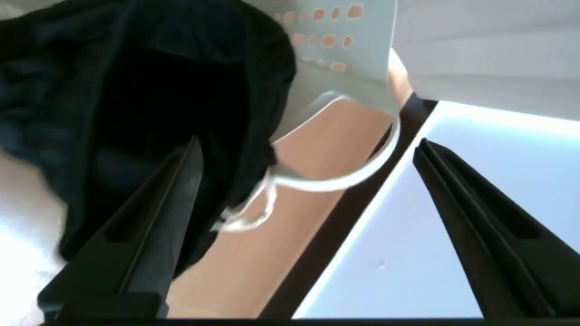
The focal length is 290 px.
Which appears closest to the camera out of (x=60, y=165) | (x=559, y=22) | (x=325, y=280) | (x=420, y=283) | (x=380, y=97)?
(x=60, y=165)

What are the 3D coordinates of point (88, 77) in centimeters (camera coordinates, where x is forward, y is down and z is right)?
(18.6, -5.5, -12.8)

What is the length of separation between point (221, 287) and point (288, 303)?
189 millimetres

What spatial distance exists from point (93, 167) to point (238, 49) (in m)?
0.137

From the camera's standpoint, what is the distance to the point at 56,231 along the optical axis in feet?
1.676

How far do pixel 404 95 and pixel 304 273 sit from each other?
0.586 meters

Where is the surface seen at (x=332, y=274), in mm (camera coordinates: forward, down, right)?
(771, 291, 111)

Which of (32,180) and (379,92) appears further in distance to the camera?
(32,180)

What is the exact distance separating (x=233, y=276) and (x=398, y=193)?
18.96 inches

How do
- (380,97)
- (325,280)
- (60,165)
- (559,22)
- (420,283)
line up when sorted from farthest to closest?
(325,280), (420,283), (559,22), (380,97), (60,165)

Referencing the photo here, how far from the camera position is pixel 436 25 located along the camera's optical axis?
0.632 m

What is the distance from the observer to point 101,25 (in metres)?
0.191

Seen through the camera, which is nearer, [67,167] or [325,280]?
[67,167]

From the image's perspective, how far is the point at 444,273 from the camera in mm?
607

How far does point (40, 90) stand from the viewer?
184mm

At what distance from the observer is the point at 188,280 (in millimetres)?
697

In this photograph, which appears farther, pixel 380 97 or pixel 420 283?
pixel 420 283

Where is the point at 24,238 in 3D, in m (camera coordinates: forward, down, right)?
(0.491, 0.127, -0.448)

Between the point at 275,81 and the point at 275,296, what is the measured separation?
763 millimetres

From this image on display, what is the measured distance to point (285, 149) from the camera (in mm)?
720

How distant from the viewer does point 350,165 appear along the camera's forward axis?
33.69 inches

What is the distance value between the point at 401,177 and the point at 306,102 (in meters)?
0.561

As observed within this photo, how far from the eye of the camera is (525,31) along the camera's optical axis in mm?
509
